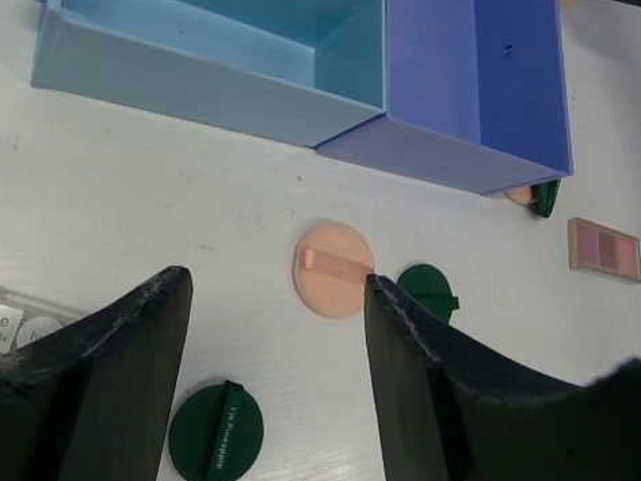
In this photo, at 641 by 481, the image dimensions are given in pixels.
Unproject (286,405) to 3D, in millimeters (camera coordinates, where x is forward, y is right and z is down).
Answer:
(307, -20, 94)

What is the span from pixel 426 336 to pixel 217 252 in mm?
212

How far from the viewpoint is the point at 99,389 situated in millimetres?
85

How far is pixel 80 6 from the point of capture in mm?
266

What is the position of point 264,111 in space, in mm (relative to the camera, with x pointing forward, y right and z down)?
(283, -30, -69)

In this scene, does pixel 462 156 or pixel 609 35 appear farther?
pixel 609 35

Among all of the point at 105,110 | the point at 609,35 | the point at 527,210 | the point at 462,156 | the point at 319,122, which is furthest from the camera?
the point at 609,35

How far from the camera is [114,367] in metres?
0.092

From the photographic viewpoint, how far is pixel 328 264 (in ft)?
1.071

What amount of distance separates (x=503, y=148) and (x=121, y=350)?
37.8 centimetres

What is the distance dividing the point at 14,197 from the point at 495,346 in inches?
13.45

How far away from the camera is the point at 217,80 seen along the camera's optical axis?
9.72 inches

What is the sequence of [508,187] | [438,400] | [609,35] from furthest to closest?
[609,35] > [508,187] > [438,400]

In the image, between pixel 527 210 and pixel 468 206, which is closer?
pixel 468 206

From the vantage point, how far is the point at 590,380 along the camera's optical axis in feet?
1.580

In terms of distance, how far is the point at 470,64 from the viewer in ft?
1.451

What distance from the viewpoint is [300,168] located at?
1.099 ft

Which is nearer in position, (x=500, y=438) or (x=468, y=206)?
(x=500, y=438)

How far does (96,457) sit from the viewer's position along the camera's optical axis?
0.279 ft

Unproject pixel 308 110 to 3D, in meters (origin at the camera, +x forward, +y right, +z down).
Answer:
(0.280, -0.007, -0.069)

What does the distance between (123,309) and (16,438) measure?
0.167ft

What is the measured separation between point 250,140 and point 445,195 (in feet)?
0.542

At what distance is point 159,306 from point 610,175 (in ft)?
1.805
